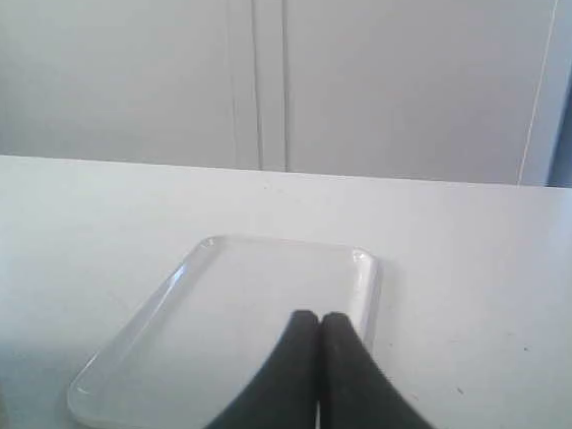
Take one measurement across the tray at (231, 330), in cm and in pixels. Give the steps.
True span ≈ 29.9 cm
Edge pixels: (68, 407), (363, 252)
Span in pixels = √((363 - 68)² + (407 - 252)²) = 333 px
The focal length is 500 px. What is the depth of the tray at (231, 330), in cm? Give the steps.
Depth = focal length · true span / span in pixels = 500 · 29.9 / 333 = 44.9 cm
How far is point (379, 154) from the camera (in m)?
0.886
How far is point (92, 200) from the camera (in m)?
0.675
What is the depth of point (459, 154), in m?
0.868
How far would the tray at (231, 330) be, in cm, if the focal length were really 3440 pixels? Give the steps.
Depth = focal length · true span / span in pixels = 3440 · 29.9 / 333 = 308.9 cm
